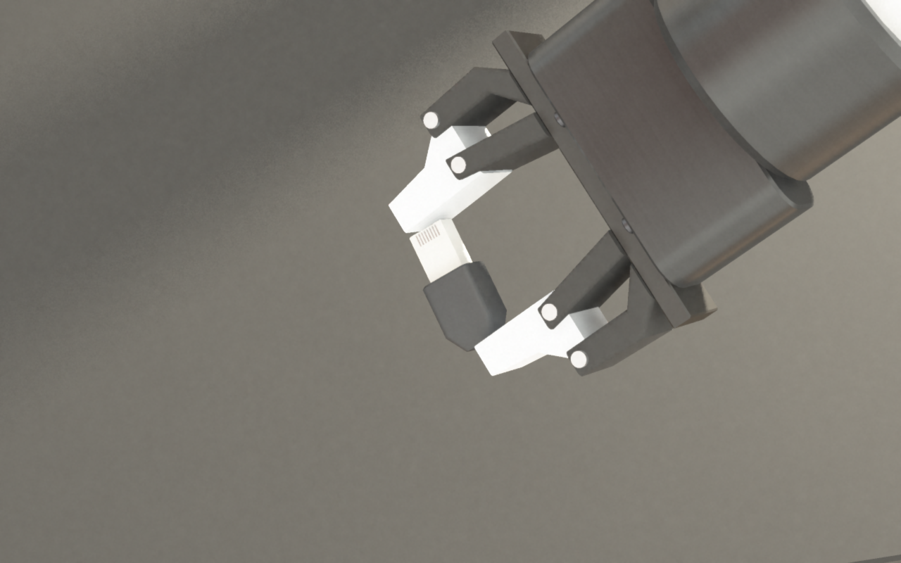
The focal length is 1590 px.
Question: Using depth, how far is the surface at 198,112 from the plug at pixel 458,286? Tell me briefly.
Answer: My estimate is 0.251 m.

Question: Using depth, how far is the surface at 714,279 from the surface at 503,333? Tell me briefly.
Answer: My estimate is 0.226 m.

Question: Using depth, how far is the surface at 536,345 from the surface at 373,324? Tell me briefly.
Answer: My estimate is 0.211 m.

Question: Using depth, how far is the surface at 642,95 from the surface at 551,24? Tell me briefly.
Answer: My estimate is 0.274 m.

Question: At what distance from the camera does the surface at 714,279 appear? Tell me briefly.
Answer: I'd say 0.644 m.

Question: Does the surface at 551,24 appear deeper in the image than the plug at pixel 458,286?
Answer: Yes

